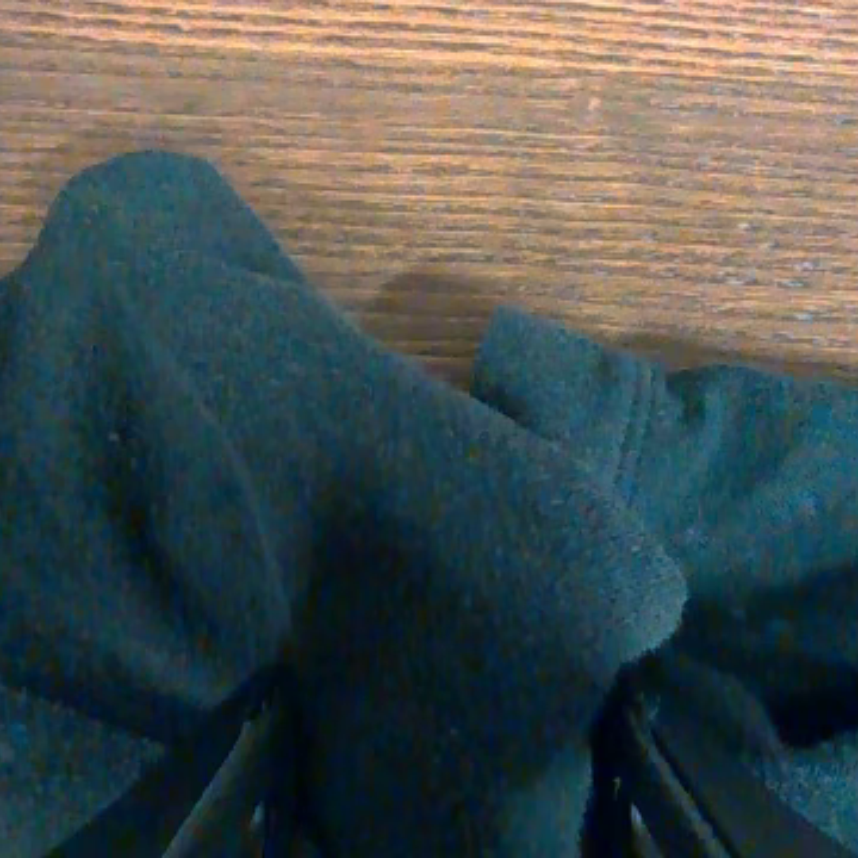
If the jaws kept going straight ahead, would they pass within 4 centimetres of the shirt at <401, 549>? yes
